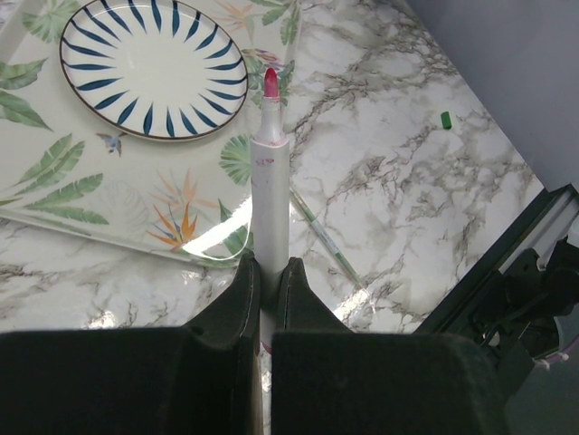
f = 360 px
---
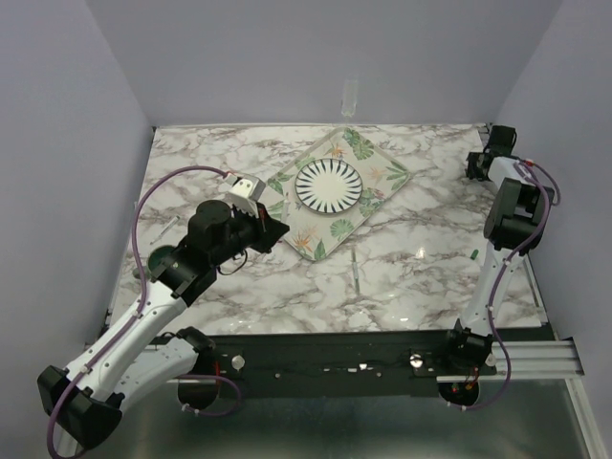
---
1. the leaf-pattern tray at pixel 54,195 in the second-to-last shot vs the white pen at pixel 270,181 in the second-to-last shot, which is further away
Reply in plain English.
The leaf-pattern tray, it's more distant.
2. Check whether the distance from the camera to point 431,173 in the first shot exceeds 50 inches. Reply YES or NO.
NO.
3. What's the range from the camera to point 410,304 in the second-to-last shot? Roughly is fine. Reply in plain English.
Maybe 18 inches.
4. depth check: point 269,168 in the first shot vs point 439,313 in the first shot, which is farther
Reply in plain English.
Point 439,313 in the first shot is further away.
